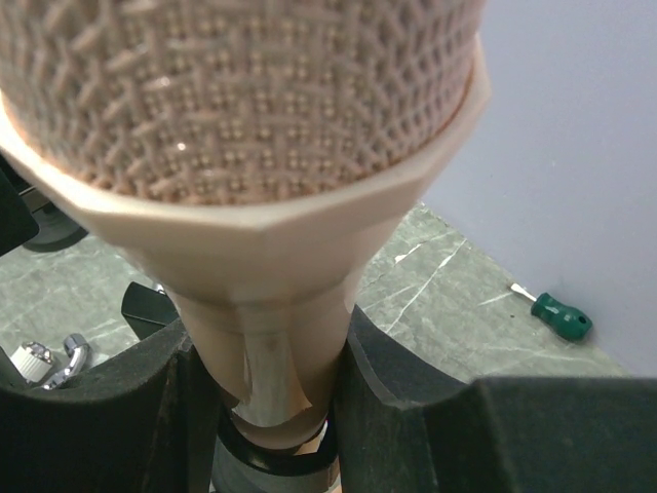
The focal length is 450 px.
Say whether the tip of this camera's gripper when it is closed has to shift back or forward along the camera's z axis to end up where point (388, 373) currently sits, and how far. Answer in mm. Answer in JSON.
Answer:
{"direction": "back", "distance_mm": 68}

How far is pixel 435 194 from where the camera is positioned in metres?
0.598

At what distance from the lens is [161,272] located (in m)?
0.060

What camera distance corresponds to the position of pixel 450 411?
41mm

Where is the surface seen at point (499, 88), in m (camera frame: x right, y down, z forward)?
(0.169, -0.157, 0.455)

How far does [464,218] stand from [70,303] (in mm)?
493

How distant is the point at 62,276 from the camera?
518mm

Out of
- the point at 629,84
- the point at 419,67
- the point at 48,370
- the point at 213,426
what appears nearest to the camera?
the point at 419,67

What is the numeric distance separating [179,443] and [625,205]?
1.498 ft

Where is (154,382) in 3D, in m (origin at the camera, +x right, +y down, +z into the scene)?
(-0.029, 0.023, 0.072)

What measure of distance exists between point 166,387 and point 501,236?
0.531 m

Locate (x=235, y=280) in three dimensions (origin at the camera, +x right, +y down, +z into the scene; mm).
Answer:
(-13, 5, 60)

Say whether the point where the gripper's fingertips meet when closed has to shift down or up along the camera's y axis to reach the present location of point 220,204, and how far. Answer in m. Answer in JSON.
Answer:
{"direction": "up", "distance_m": 0.023}

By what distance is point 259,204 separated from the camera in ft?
0.173

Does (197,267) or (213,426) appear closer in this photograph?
(197,267)

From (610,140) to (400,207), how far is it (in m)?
0.420

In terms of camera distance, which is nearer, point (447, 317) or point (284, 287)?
point (284, 287)

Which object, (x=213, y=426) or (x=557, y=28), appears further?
(x=557, y=28)

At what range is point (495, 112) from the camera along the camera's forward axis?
1.551ft

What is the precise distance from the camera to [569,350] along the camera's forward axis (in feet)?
1.683

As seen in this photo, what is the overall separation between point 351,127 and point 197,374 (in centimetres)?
6.8

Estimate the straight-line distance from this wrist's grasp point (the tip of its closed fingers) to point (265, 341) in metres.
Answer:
0.070

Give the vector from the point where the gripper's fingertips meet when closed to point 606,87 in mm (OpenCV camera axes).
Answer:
(244, -148, 232)

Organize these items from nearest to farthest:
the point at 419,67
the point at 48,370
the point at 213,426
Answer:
the point at 419,67, the point at 213,426, the point at 48,370

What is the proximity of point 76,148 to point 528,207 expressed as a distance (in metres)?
0.517

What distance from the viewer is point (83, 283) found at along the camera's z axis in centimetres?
51.6

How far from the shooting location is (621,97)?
0.375 meters
